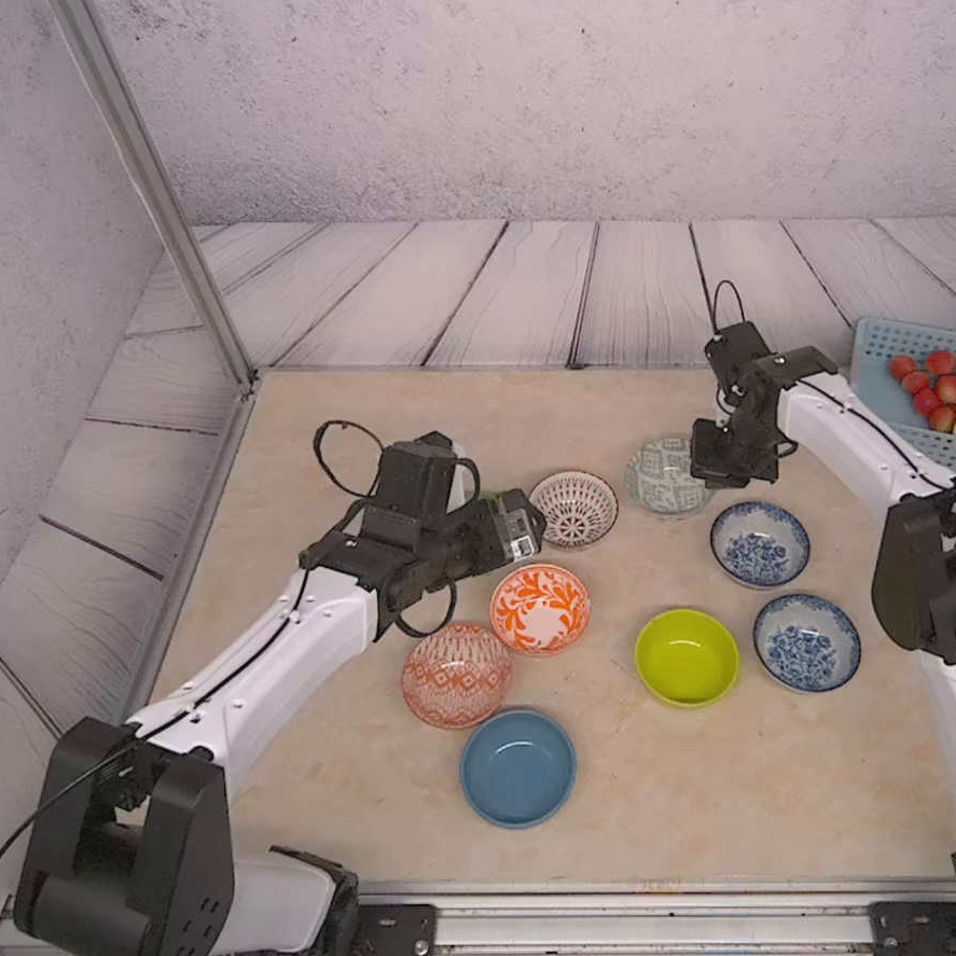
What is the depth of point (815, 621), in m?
0.94
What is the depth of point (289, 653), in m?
0.52
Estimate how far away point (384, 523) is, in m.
0.66
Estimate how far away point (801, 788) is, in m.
0.84
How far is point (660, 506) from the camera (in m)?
1.04
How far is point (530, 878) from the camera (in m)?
0.80
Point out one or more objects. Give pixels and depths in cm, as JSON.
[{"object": "front aluminium rail", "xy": [515, 943], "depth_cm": 75.7}]
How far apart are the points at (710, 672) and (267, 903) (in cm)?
50.9
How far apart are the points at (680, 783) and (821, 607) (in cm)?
24.9
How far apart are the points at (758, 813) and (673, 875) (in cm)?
10.8
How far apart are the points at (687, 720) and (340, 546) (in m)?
0.46
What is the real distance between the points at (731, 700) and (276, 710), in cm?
51.7
